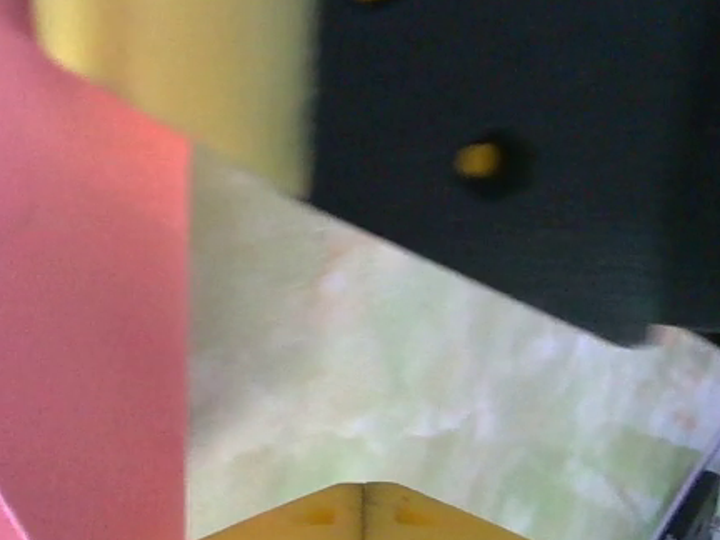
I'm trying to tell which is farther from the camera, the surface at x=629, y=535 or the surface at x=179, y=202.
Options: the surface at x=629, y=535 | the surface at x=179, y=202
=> the surface at x=629, y=535
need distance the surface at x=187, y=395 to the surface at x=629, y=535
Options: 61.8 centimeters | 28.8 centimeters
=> 28.8 centimeters
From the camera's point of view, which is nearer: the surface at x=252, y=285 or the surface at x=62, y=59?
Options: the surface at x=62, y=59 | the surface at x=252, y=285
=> the surface at x=62, y=59
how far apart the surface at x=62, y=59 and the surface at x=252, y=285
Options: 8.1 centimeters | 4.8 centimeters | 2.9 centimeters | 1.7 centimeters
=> 4.8 centimeters
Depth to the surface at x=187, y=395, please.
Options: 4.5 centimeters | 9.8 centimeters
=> 9.8 centimeters
